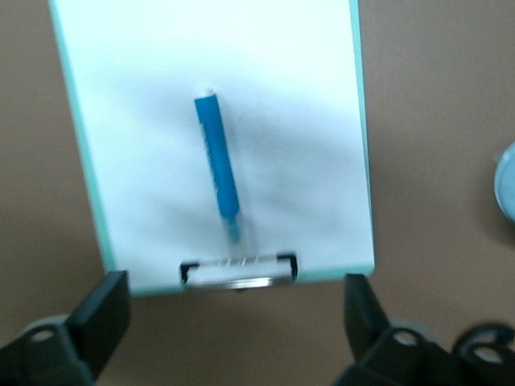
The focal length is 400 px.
The blue marker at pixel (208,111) has a depth from the camera of two hundred eighty-eight millimetres.
To aim the arm at the blue marker, jog it thirty millimetres to the left and sixty-seven millimetres up.
